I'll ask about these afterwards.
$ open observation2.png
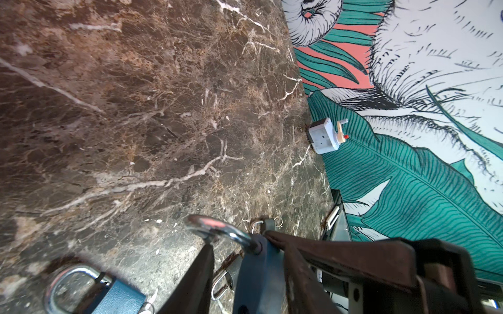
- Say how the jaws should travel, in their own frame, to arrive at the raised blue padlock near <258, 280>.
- Right by 0.8 centimeters, then down by 1.7 centimeters, then back by 0.4 centimeters
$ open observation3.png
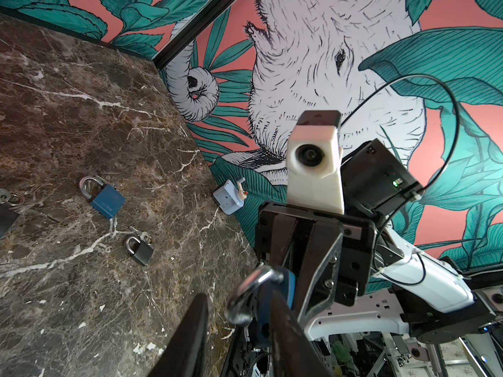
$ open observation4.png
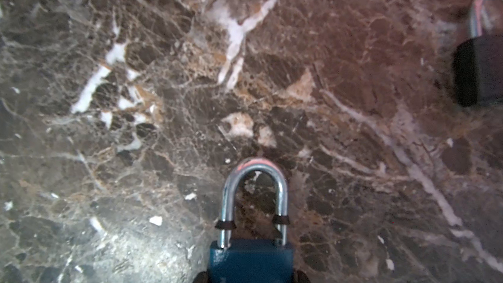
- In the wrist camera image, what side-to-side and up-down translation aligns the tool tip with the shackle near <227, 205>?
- Left by 0.8 centimeters, then up by 3.6 centimeters
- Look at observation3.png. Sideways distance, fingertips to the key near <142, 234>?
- Left by 16.9 centimeters
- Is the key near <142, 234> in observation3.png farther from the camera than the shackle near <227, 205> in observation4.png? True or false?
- True
